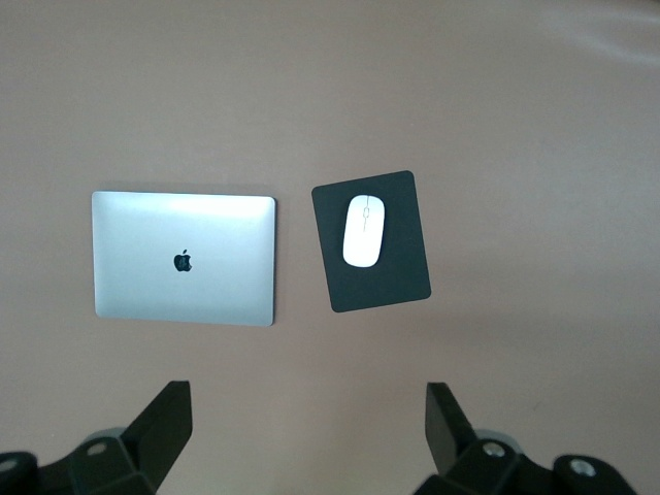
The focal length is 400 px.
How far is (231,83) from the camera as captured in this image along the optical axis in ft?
2.055

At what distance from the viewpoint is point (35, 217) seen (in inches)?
26.07

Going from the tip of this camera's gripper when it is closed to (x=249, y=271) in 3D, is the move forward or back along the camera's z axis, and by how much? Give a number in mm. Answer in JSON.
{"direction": "forward", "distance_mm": 483}

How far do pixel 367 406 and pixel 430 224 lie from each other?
0.322 m

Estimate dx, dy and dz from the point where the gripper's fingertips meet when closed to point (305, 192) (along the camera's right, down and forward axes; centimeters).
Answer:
(-3.4, -15.7, 47.5)

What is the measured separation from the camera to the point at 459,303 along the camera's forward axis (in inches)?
25.53

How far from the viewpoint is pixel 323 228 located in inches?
25.33

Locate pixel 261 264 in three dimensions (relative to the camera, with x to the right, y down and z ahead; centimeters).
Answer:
(-11.6, 2.0, 64.5)

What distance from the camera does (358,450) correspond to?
0.681m

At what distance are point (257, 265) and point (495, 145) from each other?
1.379 ft

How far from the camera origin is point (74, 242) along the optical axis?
0.664 metres

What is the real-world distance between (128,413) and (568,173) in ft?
2.733

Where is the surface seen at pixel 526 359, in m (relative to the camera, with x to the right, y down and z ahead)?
(0.318, 0.177, 0.653)

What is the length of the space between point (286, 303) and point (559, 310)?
444 mm

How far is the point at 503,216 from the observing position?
631 mm

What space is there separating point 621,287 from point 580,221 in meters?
0.127

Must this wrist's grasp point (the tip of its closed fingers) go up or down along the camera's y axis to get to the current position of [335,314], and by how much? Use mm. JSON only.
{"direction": "down", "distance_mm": 40}

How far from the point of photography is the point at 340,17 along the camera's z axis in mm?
609

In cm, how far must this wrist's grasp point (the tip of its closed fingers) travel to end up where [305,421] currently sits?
56.4

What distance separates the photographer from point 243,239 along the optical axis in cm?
64.2

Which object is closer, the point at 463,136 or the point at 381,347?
the point at 463,136

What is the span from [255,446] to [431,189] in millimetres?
526

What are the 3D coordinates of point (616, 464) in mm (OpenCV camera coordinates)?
(474, 357, 665)

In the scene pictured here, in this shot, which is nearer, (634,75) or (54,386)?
(634,75)
